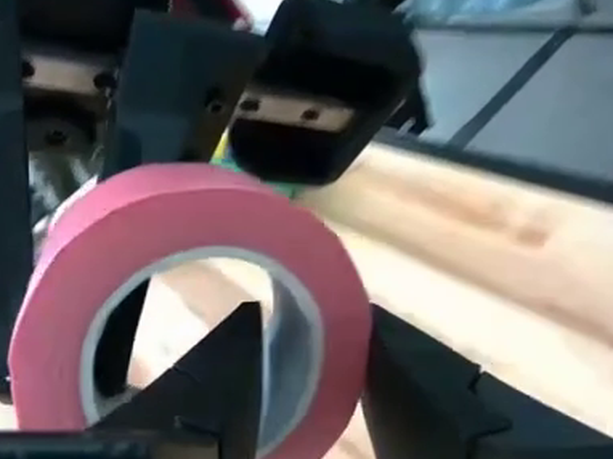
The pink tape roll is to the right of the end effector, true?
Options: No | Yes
No
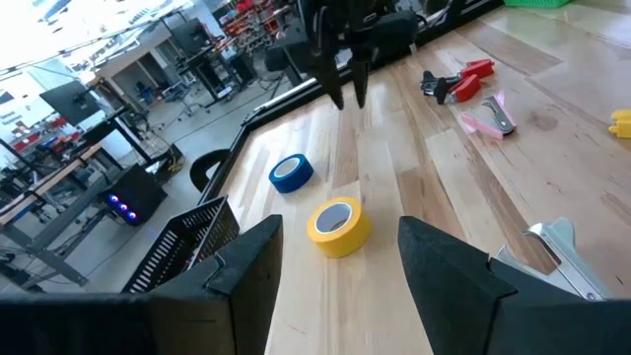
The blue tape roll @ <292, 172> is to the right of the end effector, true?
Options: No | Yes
No
